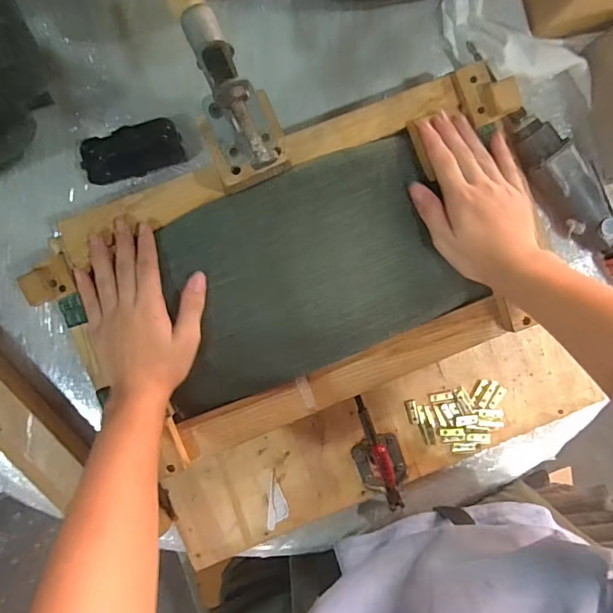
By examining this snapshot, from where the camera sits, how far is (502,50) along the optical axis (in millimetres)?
503

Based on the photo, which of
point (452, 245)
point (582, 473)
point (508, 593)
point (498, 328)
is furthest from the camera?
point (582, 473)

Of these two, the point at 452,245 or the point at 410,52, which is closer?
the point at 452,245

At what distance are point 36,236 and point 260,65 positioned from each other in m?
0.32

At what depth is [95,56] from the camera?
0.52m

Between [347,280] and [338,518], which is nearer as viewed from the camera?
[347,280]

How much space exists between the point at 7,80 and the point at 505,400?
616 mm

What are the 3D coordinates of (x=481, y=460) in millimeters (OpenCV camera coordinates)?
(228, 200, 593)

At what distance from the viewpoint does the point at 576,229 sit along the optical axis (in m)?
0.54

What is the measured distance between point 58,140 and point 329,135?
0.30m

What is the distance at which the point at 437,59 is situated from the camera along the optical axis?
21.30 inches

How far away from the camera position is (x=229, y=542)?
549 millimetres

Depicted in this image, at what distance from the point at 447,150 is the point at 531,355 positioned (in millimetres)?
270

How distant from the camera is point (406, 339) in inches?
19.33

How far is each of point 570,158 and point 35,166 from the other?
602 mm

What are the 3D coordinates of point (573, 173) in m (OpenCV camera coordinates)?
(0.301, -0.150, 0.515)

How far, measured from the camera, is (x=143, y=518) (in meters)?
0.35

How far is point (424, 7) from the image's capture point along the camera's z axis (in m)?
0.53

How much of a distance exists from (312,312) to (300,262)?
2.08 inches

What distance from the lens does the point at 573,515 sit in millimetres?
954

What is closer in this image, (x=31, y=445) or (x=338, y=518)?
(x=31, y=445)

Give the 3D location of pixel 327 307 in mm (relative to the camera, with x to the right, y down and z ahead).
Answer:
(22, 1, 467)

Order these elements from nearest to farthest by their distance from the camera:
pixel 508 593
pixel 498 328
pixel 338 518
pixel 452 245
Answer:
pixel 508 593 → pixel 452 245 → pixel 498 328 → pixel 338 518
